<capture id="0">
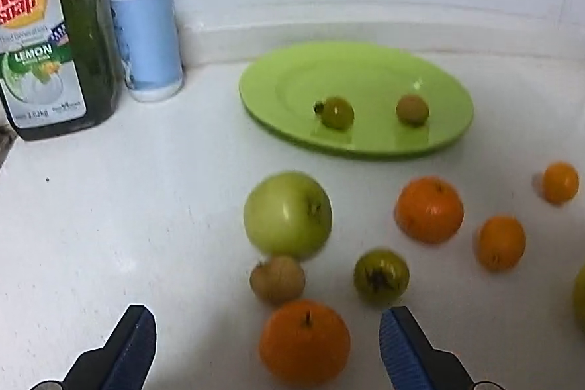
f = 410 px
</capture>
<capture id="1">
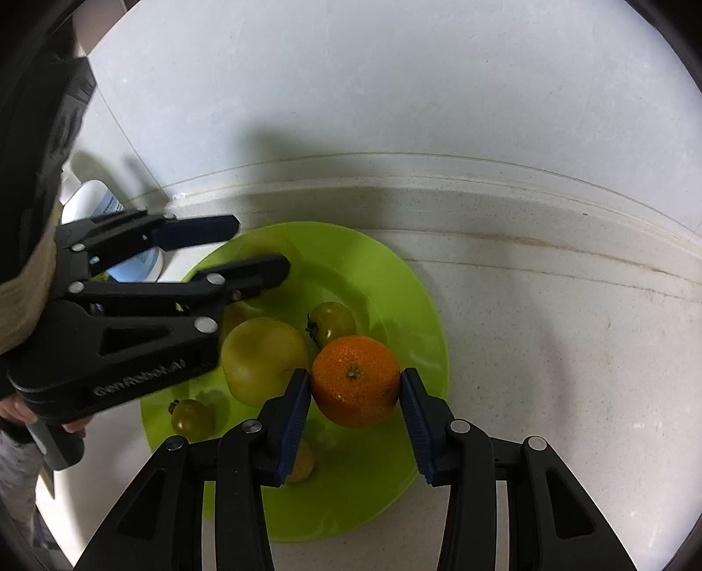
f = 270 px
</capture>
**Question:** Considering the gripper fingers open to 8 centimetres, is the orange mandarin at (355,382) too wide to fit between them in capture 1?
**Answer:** no

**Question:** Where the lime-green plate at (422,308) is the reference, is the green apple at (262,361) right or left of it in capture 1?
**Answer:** left

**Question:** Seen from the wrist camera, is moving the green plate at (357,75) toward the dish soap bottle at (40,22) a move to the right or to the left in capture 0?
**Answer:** left

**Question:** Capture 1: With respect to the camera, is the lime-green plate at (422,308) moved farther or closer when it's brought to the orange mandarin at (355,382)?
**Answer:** closer

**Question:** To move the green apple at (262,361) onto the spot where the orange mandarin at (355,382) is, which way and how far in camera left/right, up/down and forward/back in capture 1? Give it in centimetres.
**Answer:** 4.5 centimetres to the right, 0.3 centimetres down, 2.2 centimetres back

